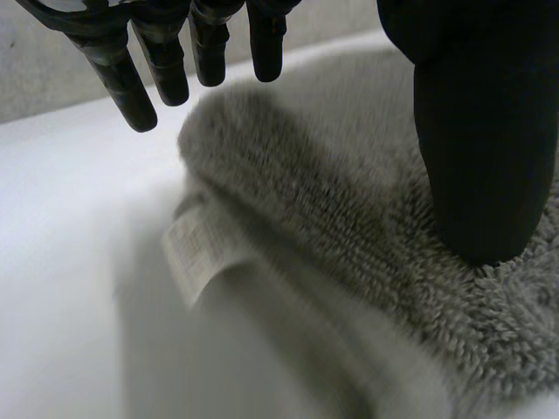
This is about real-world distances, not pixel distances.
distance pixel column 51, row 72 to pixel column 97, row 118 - 13.5 centimeters
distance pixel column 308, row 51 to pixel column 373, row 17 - 19.4 centimeters
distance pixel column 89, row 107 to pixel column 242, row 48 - 29.5 centimeters
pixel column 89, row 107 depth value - 53.6 centimeters
